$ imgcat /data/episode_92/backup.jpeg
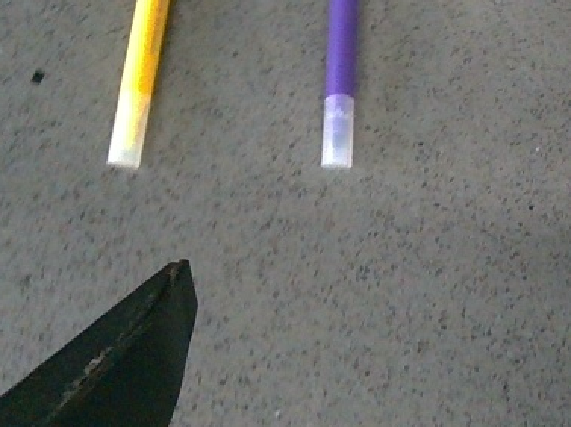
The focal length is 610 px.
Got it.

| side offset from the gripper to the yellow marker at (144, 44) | Left 4.9 inches |
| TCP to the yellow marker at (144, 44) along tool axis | 8.4 inches |
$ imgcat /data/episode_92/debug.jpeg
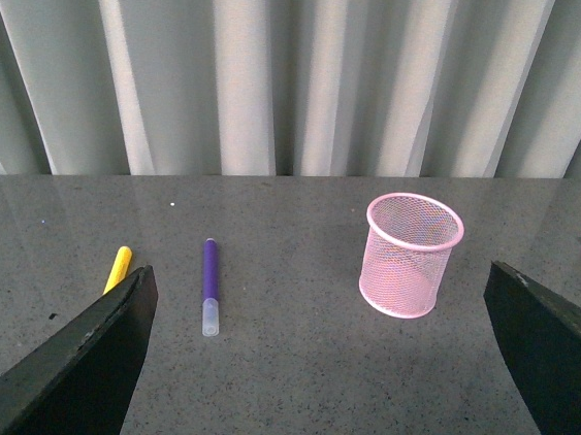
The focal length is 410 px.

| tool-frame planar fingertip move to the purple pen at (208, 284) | Left 3.1 inches, then down 9.1 inches |
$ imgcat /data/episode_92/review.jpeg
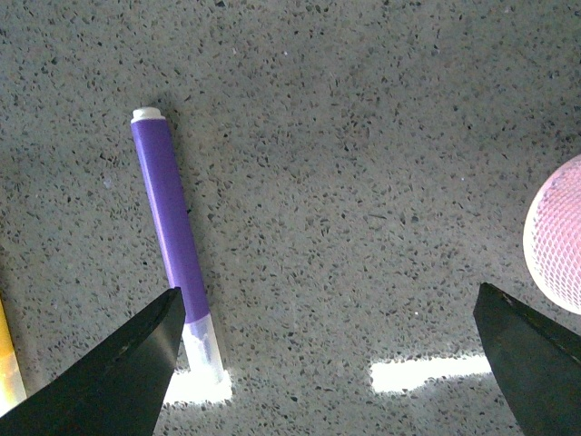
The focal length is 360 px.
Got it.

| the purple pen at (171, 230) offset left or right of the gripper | Left 2.5 inches |
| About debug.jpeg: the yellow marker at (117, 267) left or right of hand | Left |
